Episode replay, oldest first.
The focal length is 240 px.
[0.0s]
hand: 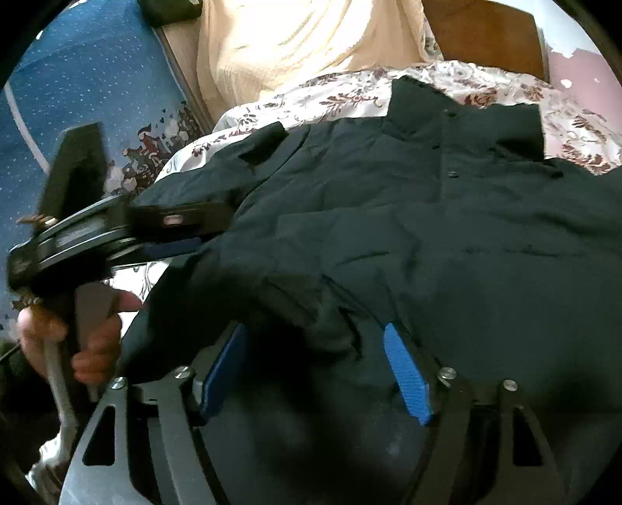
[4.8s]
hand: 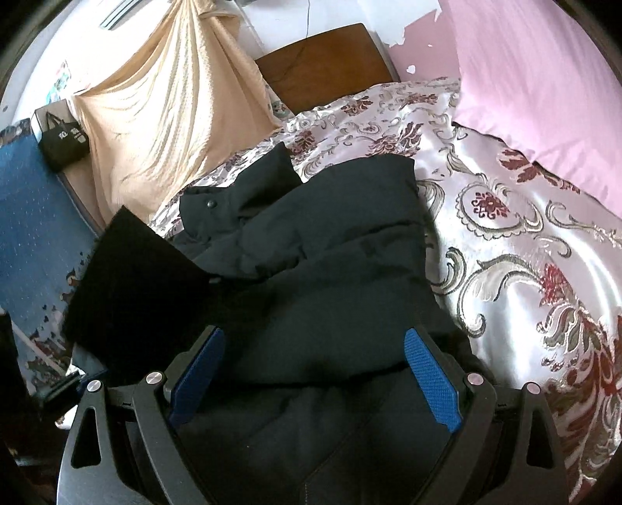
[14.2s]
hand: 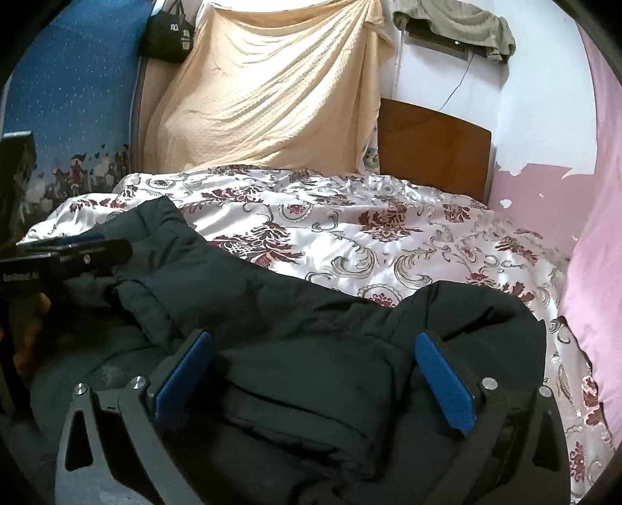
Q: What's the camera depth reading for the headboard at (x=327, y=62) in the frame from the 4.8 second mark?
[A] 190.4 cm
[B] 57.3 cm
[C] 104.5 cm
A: [C]
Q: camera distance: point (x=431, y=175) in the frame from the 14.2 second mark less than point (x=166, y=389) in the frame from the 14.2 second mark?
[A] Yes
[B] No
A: [B]
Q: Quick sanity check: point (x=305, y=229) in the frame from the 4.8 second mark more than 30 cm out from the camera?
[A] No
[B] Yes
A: [A]
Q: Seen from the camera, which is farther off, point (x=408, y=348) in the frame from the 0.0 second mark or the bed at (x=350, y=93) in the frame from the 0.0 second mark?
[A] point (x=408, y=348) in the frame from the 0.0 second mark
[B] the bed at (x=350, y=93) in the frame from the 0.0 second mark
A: [B]
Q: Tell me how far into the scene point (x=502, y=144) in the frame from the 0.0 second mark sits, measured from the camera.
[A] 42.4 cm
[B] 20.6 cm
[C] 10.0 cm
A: [B]
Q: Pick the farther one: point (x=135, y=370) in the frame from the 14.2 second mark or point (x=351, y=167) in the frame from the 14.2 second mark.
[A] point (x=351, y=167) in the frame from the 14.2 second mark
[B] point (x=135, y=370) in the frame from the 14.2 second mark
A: [A]
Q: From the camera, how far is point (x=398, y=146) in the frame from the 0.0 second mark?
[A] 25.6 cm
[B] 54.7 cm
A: [A]
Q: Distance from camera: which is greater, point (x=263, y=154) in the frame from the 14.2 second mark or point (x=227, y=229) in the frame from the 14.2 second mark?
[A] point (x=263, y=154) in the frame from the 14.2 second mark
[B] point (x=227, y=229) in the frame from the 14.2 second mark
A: [A]
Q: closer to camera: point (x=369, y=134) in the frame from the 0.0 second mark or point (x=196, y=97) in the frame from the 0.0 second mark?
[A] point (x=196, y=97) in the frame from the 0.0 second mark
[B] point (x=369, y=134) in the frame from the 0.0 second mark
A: [B]
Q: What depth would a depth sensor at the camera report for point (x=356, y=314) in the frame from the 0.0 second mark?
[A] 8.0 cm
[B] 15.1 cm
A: [B]
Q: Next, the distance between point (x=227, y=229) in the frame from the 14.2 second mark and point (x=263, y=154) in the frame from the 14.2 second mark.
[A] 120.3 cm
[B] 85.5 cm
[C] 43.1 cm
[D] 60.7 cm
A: [D]
